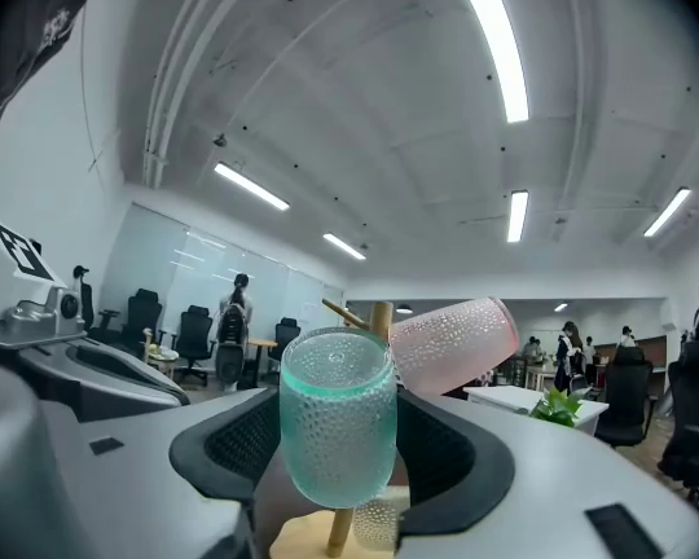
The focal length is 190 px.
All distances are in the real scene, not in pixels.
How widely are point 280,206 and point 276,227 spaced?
126.1 cm

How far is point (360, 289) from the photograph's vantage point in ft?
18.122

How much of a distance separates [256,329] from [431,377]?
398.0 centimetres

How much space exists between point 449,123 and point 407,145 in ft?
2.153

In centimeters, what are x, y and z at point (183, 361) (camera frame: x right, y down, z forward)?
(-246.6, 118.8, 220.1)

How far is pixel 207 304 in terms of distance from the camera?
112.64 inches

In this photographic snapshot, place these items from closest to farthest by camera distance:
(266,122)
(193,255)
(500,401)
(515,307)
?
(500,401), (266,122), (193,255), (515,307)

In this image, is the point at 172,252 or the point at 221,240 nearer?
the point at 172,252

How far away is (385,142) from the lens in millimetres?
2488

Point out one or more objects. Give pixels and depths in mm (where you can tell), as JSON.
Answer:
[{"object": "teal cup", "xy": [335, 406], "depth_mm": 70}, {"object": "bare peg", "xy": [344, 313]}, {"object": "pink cup", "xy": [474, 338], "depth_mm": 132}, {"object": "pale cup", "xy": [378, 522]}]

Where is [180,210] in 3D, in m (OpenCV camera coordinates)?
(-2.794, -1.208, 2.562)

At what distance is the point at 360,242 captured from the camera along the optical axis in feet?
16.429

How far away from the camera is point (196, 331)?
8.006ft

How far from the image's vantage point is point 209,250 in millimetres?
2957

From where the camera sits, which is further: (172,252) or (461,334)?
(172,252)

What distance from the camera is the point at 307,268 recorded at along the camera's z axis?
464.2cm

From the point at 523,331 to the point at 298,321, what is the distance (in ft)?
18.523

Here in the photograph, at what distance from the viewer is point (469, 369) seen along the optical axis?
131mm
